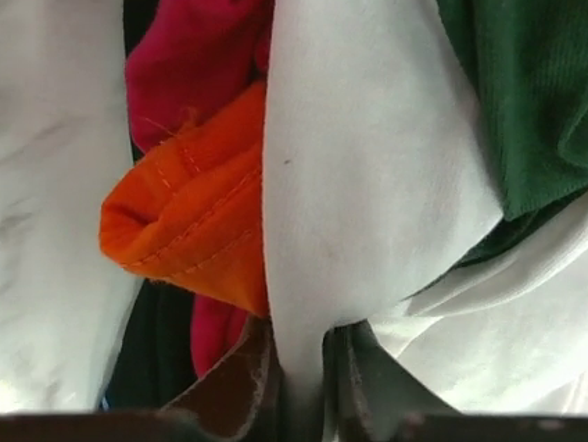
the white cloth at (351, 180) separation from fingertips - 5.6 centimetres
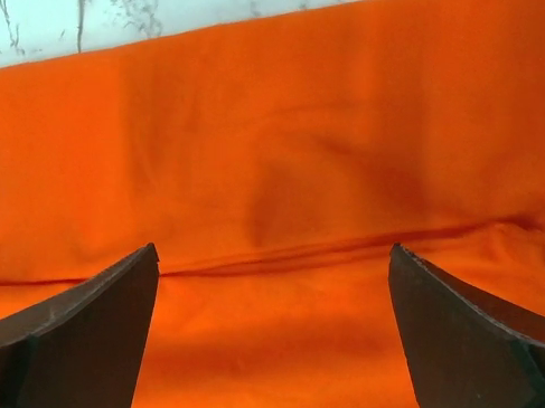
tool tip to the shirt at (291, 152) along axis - 7.0 centimetres
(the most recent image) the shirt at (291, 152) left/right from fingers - Right 0.9 centimetres
